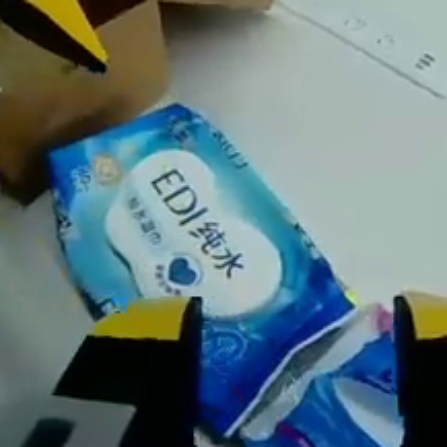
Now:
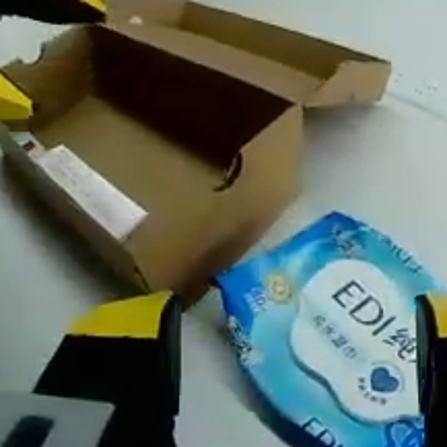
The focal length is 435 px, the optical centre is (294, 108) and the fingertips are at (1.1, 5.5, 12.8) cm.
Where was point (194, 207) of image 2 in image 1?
[46, 86]
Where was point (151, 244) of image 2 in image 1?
out of view
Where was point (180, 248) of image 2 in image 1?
[25, 122]
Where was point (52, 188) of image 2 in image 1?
out of view
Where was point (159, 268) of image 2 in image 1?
[0, 138]
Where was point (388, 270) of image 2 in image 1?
[212, 164]
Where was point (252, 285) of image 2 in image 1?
[79, 163]
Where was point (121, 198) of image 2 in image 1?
out of view
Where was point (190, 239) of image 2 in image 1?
[37, 115]
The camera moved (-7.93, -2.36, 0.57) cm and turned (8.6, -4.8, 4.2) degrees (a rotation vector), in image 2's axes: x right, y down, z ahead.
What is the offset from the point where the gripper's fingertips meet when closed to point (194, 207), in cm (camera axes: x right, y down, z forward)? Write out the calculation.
Same point in image 1: (46, 86)
Lens distortion: too large to triangulate
Estimated depth ≈ 23.5 cm
Right of the camera ≈ -5.6 cm
Down from the camera ≈ 5.6 cm
From the fingertips = (right, down, depth) - fingertips = (-5.6, 5.6, 23.5) - (1.1, 5.5, 12.8) = (-6.7, 0.1, 10.7) cm
Is that point where the fingertips would close? no
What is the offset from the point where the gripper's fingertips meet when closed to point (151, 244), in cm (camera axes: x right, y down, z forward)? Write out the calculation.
Same point in image 1: out of view, so can't triangulate
Estimated depth ≈ 21.3 cm
Right of the camera ≈ -7.6 cm
Down from the camera ≈ 7.2 cm
From the fingertips = (right, down, depth) - fingertips = (-7.6, 7.2, 21.3) - (1.1, 5.5, 12.8) = (-8.7, 1.7, 8.5) cm
Is that point where the fingertips would close? no
